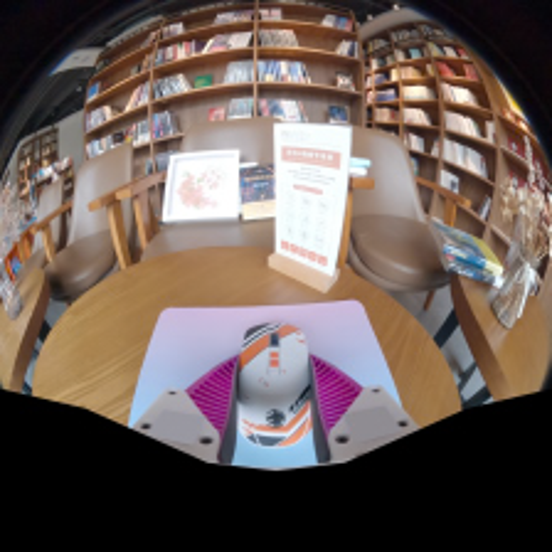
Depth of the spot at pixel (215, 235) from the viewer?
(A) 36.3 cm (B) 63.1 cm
(B)
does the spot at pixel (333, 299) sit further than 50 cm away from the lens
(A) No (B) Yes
(A)
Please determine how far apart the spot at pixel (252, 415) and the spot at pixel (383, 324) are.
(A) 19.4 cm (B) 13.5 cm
(A)
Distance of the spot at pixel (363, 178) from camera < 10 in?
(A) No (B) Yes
(A)
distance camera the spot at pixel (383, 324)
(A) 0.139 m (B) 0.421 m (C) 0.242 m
(C)
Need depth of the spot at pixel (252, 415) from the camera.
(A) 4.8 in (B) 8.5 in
(A)
